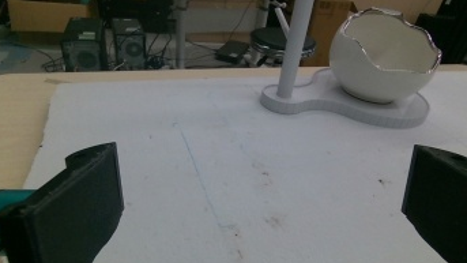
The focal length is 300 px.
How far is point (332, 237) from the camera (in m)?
0.223
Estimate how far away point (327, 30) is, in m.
2.202
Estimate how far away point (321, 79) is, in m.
0.449
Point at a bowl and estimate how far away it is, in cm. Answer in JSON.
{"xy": [384, 53], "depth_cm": 43.5}
